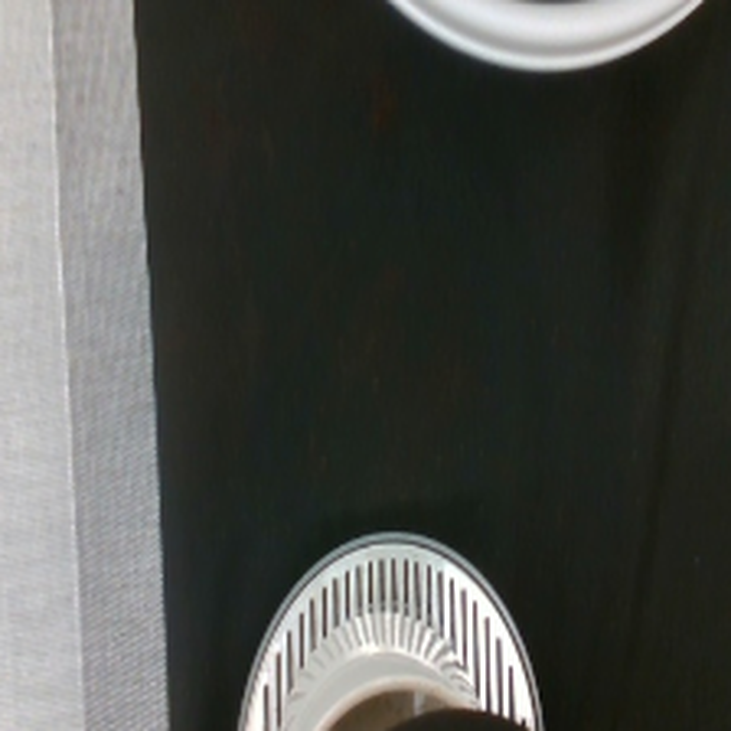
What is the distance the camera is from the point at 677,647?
426mm

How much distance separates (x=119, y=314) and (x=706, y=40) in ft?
1.064

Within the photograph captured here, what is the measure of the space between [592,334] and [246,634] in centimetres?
20.9

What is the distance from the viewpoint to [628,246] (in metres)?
0.430

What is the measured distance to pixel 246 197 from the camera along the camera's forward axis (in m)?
0.415

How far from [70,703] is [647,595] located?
29.8cm

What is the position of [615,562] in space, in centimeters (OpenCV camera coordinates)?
(12.5, 6.9, 42.5)

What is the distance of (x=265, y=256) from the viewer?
415mm

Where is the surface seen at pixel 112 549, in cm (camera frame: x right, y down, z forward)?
(-13.3, 6.2, 40.7)

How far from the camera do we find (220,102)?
1.362ft

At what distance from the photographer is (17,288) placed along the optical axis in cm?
40.6

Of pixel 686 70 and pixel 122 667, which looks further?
pixel 686 70

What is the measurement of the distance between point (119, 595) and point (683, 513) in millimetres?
294

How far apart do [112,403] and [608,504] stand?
26.0 cm

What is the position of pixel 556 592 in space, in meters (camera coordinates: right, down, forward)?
(0.094, 0.079, 0.422)

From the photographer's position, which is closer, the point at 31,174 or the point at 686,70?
the point at 31,174

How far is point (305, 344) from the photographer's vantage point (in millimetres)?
416

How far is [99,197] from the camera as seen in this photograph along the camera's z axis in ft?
1.345

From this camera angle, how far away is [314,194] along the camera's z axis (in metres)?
0.418

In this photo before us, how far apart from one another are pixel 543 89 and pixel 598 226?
0.187ft
